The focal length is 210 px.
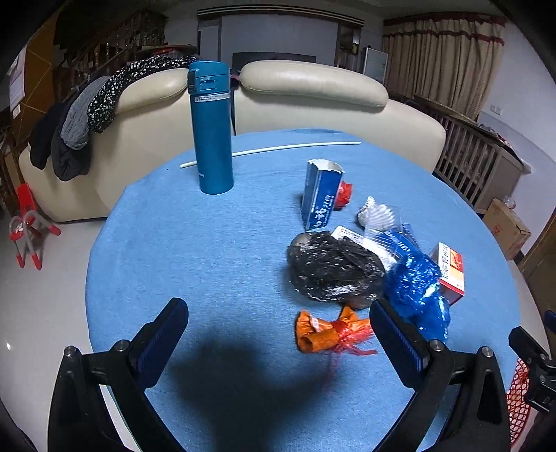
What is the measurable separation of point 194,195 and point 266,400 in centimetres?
33.0

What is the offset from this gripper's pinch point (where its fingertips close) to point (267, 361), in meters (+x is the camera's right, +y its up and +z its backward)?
(-0.009, -0.077, -0.043)

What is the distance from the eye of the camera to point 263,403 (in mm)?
144

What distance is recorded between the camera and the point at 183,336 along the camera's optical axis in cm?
18.2

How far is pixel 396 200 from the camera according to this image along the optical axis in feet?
1.287

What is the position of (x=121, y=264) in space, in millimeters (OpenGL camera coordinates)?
(-212, -33, -233)

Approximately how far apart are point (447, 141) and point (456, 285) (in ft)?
7.488

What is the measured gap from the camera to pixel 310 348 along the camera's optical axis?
16.3 cm

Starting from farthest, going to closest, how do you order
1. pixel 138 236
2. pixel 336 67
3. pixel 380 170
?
pixel 336 67 → pixel 380 170 → pixel 138 236

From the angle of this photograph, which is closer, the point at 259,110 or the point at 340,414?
the point at 340,414

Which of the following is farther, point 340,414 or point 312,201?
point 312,201

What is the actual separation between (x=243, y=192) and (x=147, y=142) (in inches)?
24.19

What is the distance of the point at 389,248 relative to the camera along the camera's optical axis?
0.259 metres

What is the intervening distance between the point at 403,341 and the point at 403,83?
4.342 meters

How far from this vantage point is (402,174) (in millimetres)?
503

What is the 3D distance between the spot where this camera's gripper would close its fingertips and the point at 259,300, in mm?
98

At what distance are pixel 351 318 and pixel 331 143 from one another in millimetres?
555

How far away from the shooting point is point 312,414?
0.137 m

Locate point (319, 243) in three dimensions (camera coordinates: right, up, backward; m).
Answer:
(0.045, -0.005, -0.227)

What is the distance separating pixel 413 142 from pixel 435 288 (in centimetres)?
77.7

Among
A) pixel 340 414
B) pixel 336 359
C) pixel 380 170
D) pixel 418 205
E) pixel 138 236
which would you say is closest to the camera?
pixel 340 414

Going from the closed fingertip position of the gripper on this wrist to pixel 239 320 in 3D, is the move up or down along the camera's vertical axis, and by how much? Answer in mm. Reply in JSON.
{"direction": "down", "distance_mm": 46}

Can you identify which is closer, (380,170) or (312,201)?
(312,201)

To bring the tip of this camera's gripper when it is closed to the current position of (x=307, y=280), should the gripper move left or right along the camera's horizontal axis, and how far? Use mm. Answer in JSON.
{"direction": "right", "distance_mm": 27}

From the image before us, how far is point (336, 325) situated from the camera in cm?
18.2

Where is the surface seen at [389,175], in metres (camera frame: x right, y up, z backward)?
(0.289, 0.166, -0.481)

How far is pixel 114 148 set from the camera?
64.9 centimetres
